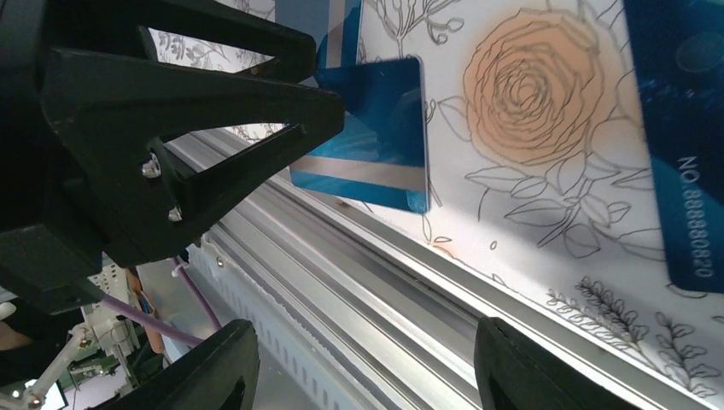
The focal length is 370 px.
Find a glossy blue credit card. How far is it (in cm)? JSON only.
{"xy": [365, 166], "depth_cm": 14.9}
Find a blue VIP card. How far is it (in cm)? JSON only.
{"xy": [674, 26], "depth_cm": 7.2}
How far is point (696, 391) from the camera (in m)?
0.089
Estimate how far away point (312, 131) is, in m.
0.128
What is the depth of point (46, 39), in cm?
8.7
